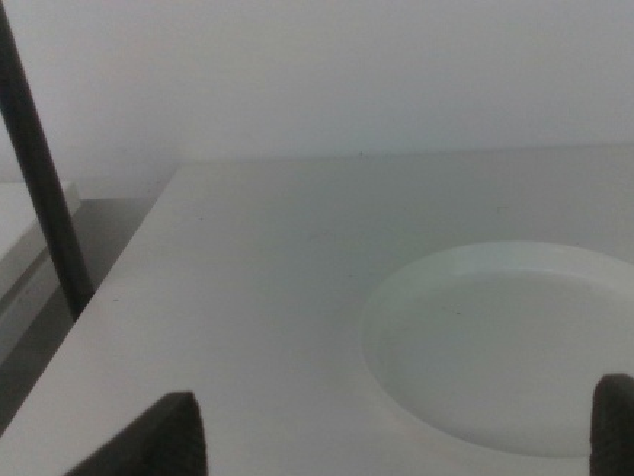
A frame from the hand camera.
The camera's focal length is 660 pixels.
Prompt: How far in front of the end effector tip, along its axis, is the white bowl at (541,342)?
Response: Around 238 millimeters to go.

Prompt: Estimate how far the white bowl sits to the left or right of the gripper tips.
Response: 89 millimeters to the right, approximately.

